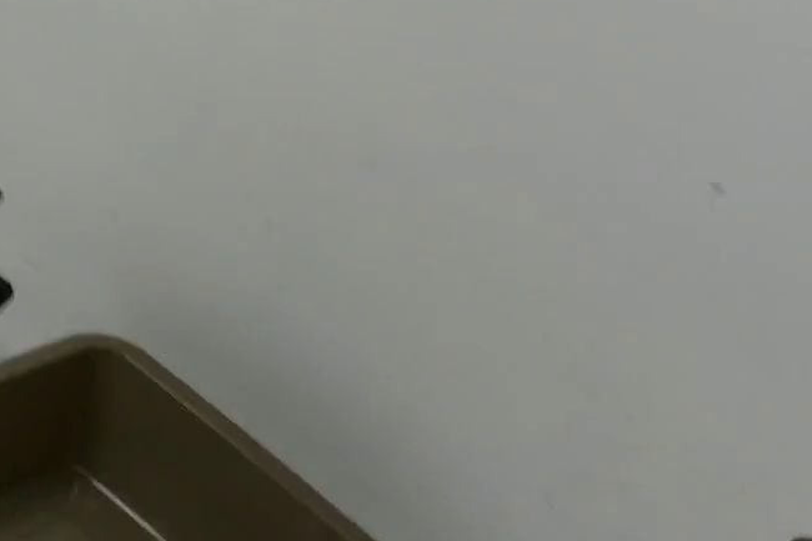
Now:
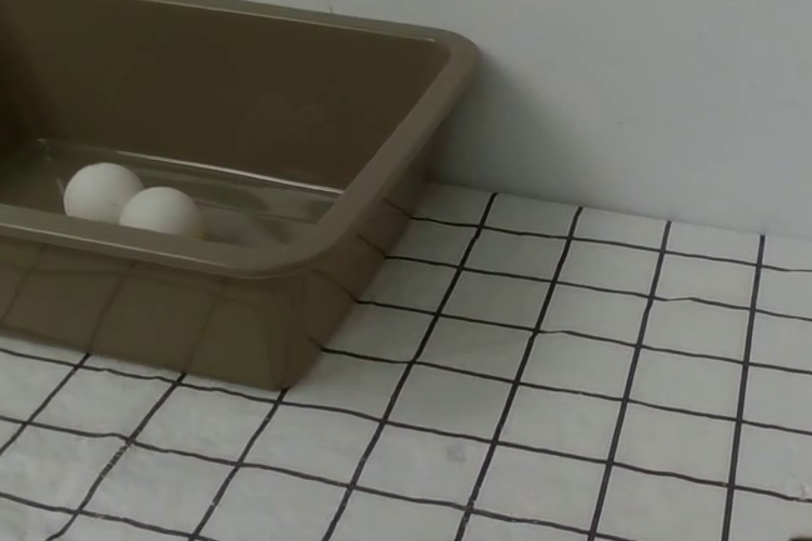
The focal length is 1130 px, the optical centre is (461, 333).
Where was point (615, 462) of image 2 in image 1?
out of view
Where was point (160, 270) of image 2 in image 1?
out of view
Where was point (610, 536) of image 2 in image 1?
out of view
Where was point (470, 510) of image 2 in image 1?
out of view
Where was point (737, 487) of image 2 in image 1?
out of view
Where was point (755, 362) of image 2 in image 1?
out of view
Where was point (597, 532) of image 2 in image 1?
out of view
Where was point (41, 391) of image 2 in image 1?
out of view
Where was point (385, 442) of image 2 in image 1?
out of view
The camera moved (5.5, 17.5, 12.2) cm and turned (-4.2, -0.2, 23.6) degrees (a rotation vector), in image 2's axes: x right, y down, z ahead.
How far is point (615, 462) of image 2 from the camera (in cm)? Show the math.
Same point in image 1: out of view, so can't triangulate
Depth ≈ 48.0 cm
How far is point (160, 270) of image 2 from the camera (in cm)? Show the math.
Same point in image 1: out of view, so can't triangulate
Depth ≈ 45.8 cm
